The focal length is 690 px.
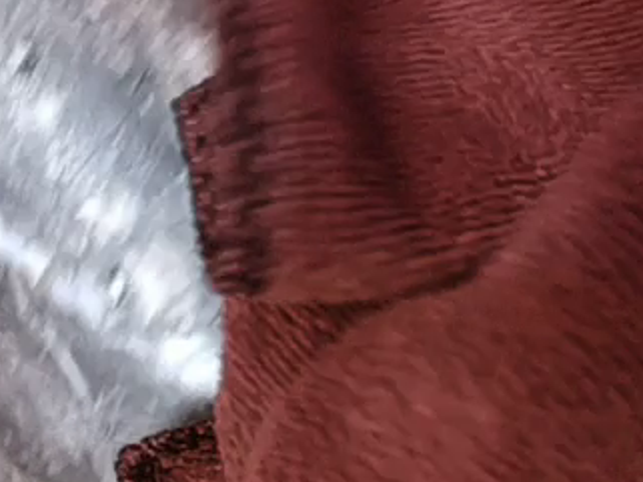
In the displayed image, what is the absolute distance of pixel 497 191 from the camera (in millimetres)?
87

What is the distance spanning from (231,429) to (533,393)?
0.133 ft

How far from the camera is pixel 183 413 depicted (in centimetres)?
10.0

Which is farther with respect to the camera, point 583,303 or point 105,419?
point 105,419

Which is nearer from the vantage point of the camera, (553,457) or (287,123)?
(553,457)

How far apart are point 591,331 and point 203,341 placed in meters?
0.055

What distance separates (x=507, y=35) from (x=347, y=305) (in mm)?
43

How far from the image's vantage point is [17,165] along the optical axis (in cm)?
10.4

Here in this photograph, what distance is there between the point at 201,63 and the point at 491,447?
67 mm

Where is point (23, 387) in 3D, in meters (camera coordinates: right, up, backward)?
(-0.050, -0.023, -0.105)

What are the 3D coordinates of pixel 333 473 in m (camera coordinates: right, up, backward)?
(0.001, -0.024, -0.069)

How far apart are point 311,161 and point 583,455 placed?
0.050 metres

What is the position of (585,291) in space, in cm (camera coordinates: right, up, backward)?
(2.9, -0.5, -7.1)

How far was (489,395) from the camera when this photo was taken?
0.069 m

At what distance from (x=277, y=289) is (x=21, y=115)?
0.173ft

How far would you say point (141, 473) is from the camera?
0.326ft

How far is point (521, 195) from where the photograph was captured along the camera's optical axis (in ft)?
0.280

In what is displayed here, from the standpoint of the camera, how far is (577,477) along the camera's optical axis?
6.5cm

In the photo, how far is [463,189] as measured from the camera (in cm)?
8.8

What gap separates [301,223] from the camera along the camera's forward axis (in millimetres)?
89
